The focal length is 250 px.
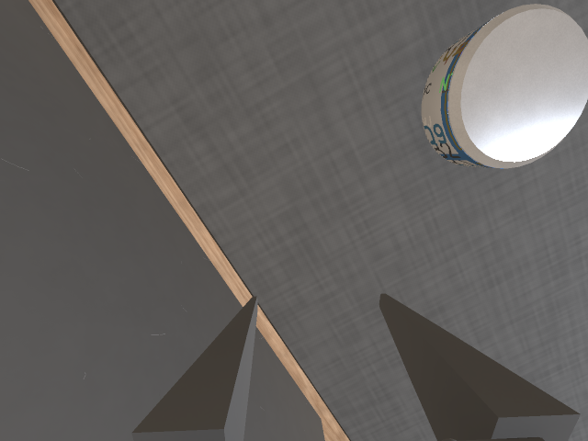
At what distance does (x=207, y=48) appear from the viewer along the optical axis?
0.151 meters

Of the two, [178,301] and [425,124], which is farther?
[178,301]

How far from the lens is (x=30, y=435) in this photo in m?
0.268

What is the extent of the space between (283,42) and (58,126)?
62.8 cm

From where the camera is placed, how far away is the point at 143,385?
415 millimetres

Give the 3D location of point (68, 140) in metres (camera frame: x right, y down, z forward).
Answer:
(-0.485, -0.173, 0.539)

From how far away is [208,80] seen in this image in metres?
0.155

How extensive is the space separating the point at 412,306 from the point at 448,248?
0.056 meters

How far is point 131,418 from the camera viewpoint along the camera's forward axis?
1.219ft

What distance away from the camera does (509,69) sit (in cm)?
13.5

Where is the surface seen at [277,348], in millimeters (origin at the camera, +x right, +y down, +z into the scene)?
(-68, 511, 999)

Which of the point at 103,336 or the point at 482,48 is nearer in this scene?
the point at 482,48

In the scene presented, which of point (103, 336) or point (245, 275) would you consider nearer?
point (245, 275)

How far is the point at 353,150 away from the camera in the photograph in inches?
6.83

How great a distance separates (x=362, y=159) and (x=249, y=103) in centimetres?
8.4

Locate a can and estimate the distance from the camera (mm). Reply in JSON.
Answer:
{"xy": [507, 89], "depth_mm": 138}

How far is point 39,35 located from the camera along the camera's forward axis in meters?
0.628

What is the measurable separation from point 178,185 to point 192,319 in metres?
0.555
